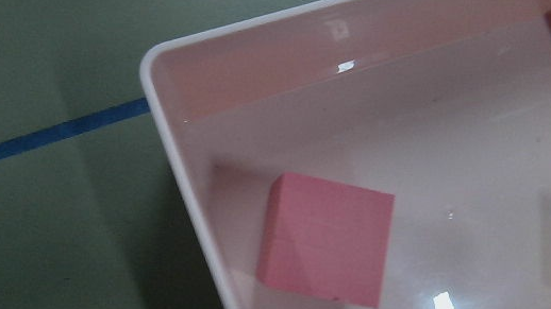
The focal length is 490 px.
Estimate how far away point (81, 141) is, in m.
0.314
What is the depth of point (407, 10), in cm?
27.0
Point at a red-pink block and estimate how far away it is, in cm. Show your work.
Position in the image: (327, 227)
Opposite edges: (316, 296), (336, 182)
Size in pixels = √((336 − 316)² + (296 − 182)²) = 116 px
Actual size ≈ 6.1 cm
Distance from the camera = focal length × actual size / size in pixels = 490 × 6.1 / 116 = 25.8 cm
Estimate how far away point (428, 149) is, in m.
0.336
